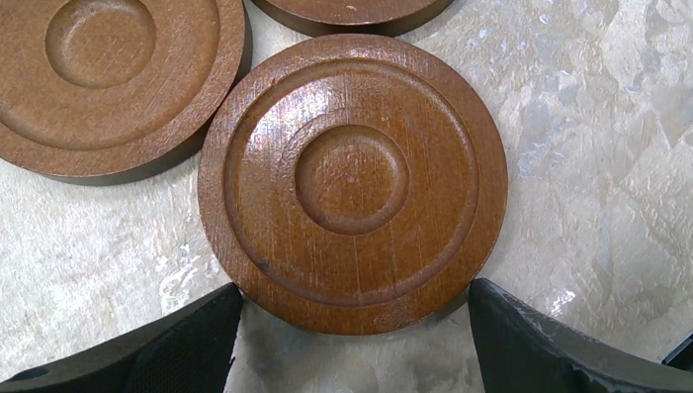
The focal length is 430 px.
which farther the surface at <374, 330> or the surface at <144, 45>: The surface at <144, 45>
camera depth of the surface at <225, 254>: 14.8 centimetres
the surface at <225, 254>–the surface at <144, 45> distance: 8.8 centimetres
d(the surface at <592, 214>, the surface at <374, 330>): 9.3 centimetres
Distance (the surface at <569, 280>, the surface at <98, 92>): 18.6 centimetres
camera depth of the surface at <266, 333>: 15.1 centimetres
